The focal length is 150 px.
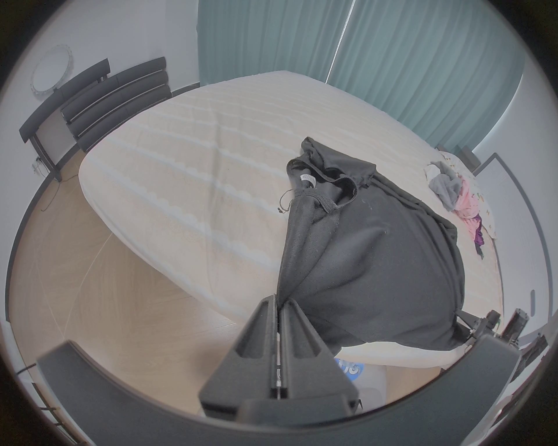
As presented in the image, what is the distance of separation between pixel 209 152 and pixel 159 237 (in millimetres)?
183

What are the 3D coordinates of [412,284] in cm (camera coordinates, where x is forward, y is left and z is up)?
(19.2, -22.7, -10.5)

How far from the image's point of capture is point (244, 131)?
0.315 meters

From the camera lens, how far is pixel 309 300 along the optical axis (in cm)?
15.9

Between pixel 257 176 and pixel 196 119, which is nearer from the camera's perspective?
pixel 257 176

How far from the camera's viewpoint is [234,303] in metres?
0.162

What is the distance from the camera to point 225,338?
44.2 cm

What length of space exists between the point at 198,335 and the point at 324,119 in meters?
0.871

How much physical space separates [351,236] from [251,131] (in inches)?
12.30

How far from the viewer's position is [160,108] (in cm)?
33.7

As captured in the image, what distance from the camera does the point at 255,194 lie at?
234mm

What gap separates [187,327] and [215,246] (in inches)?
19.59

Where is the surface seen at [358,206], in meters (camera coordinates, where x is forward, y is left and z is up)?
(0.242, -0.138, 0.028)

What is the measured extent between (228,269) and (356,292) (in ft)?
0.540

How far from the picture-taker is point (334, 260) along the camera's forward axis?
0.595 feet

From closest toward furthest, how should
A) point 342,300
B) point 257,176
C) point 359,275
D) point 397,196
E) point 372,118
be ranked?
point 342,300 → point 359,275 → point 257,176 → point 397,196 → point 372,118

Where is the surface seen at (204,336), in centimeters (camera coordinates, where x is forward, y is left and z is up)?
(42.8, 26.8, -40.8)

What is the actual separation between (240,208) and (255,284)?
0.356 ft

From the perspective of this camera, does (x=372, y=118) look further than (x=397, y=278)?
Yes

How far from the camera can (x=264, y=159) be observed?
0.277 metres

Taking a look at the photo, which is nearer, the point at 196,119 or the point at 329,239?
the point at 329,239

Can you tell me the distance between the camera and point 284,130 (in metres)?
0.344

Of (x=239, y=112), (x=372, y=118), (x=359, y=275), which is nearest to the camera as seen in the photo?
(x=359, y=275)
